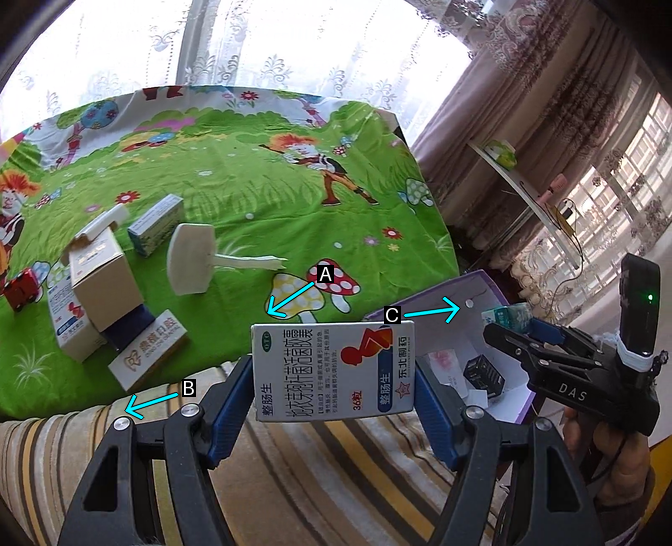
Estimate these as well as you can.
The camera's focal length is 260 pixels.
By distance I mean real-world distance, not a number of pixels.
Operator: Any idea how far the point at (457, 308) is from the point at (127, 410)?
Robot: Approximately 54.6 cm
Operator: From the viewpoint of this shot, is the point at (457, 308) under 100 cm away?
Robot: Yes
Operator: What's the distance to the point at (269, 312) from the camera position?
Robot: Approximately 25.2 cm
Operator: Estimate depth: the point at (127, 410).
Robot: Approximately 12.3 cm
